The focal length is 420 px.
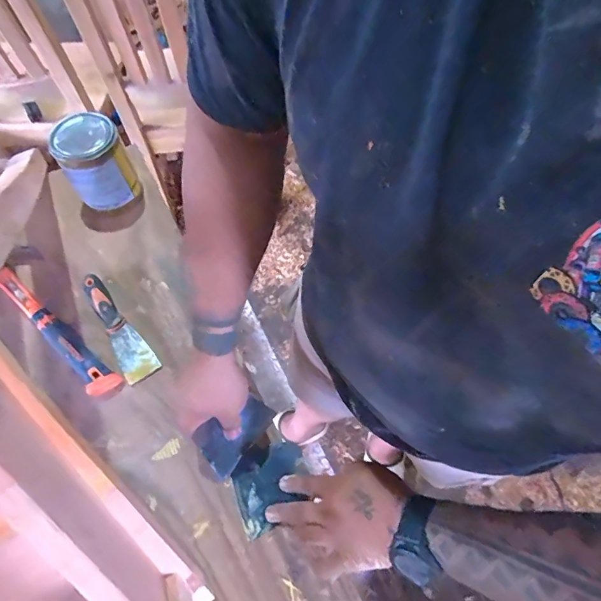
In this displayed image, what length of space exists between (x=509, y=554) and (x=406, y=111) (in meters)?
0.329

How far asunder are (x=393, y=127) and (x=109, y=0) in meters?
1.116

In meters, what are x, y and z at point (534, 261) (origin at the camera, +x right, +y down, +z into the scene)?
(0.099, -0.017, 0.180)

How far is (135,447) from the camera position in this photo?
58.3cm

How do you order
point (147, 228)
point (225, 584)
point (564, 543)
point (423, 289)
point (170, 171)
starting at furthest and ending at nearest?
1. point (170, 171)
2. point (147, 228)
3. point (225, 584)
4. point (564, 543)
5. point (423, 289)

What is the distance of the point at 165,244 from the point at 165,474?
36.4 centimetres

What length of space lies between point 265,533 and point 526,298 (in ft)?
1.488

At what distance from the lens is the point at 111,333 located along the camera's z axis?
24.80 inches

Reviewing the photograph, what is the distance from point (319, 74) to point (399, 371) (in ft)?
0.713

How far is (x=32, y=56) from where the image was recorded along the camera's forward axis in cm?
118.0

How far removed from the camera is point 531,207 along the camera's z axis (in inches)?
6.64

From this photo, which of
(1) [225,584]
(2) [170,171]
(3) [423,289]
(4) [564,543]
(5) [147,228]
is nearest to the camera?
(3) [423,289]

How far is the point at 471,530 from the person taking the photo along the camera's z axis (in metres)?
0.355

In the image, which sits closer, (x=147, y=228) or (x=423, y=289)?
(x=423, y=289)

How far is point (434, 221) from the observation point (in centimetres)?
20.8

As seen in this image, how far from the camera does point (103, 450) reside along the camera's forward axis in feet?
1.852

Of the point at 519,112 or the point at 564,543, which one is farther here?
the point at 564,543

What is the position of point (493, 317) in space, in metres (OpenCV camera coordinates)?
(0.098, 0.009, 0.216)

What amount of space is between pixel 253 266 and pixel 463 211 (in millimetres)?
309

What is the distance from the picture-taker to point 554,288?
0.177 metres

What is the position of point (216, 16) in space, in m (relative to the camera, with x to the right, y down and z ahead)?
(-0.054, -0.183, 0.274)

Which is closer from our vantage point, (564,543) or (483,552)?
(564,543)

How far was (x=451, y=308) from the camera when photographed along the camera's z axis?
0.237 metres
